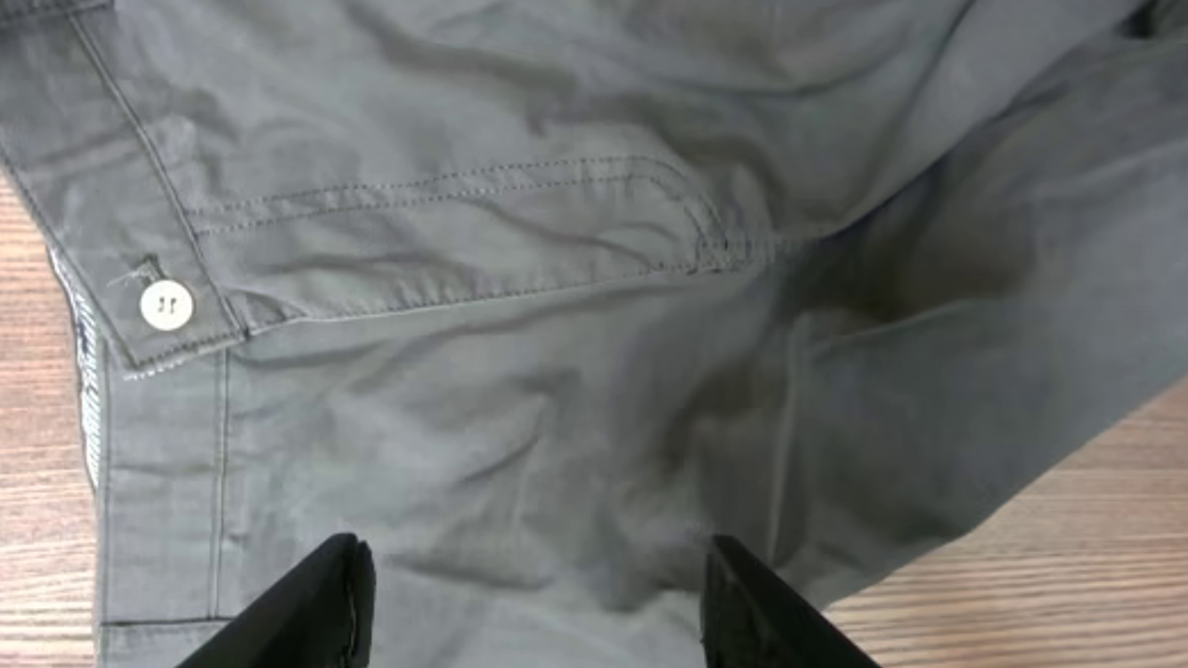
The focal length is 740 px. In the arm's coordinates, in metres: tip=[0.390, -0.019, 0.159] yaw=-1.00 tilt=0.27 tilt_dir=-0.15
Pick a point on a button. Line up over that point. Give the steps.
Button: pixel (165, 304)
Where the gripper would land: (449, 287)
Error right in the image ≈ -0.089 m
Error up in the image ≈ 0.000 m
Image right, in the arm's axes = (cos(yaw), sin(yaw)) = (cos(-1.00), sin(-1.00)) = (0.540, -0.841)
Image up, in the arm's axes = (-sin(yaw), cos(yaw)) = (0.841, 0.540)
Move = error right · image right + error up · image up = -0.089 · (0.540, -0.841) + 0.000 · (0.841, 0.540) = (-0.048, 0.075) m
Target = tip + move = (0.390, -0.019) + (-0.048, 0.075) = (0.342, 0.056) m
Distance to move = √((-0.048)² + 0.075²) = 0.089 m
Lined up already (within 0.02 m)? 0.089 ≥ 0.02, so no
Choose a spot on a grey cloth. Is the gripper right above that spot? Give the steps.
Grey cloth: pixel (698, 215)
Where the gripper would land: (449, 287)
Error right in the image ≈ 0.091 m
Error up in the image ≈ 0.023 m
Image right, in the arm's axes = (cos(yaw), sin(yaw)) = (cos(-1.00), sin(-1.00)) = (0.540, -0.841)
Image up, in the arm's axes = (-sin(yaw), cos(yaw)) = (0.841, 0.540)
Move = error right · image right + error up · image up = 0.091 · (0.540, -0.841) + 0.023 · (0.841, 0.540) = (0.068, -0.064) m
Target = tip + move = (0.390, -0.019) + (0.068, -0.064) = (0.458, -0.083) m
Distance to move = √(0.068² + (-0.064)²) = 0.093 m
Lined up (within 0.02 m)? 0.093 ≥ 0.02, so no
